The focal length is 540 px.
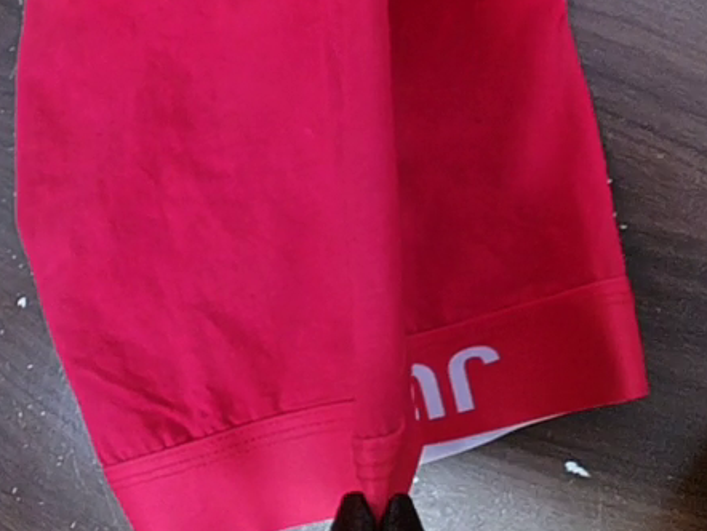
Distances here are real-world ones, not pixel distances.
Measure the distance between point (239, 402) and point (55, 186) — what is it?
0.387 ft

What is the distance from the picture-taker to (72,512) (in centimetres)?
19.4

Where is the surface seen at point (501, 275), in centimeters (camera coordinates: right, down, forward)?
(4.4, 0.3, 15.9)

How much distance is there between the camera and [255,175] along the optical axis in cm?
18.1

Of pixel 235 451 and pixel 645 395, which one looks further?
pixel 235 451

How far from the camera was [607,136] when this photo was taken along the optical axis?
15.9 cm

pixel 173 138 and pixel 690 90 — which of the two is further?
pixel 173 138

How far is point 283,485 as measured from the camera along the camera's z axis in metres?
0.17

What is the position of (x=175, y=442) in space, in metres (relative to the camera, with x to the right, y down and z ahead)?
(-0.063, 0.063, 0.178)

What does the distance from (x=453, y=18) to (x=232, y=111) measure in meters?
0.08

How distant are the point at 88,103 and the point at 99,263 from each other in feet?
0.22

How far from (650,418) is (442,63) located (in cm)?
13.4

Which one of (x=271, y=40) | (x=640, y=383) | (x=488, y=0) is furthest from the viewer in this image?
(x=271, y=40)

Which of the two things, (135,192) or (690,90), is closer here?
(690,90)

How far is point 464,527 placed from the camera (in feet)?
0.53

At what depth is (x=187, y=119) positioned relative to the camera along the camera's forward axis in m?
0.19

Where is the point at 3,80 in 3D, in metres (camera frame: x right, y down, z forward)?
(-0.172, -0.087, 0.217)

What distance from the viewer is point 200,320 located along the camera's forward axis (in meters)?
0.18

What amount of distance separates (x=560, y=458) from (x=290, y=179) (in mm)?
126

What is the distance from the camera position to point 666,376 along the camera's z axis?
151 mm

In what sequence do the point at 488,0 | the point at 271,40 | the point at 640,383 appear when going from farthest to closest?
the point at 271,40 → the point at 488,0 → the point at 640,383

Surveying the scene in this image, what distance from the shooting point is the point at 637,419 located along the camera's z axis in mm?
152

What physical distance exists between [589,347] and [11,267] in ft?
0.75
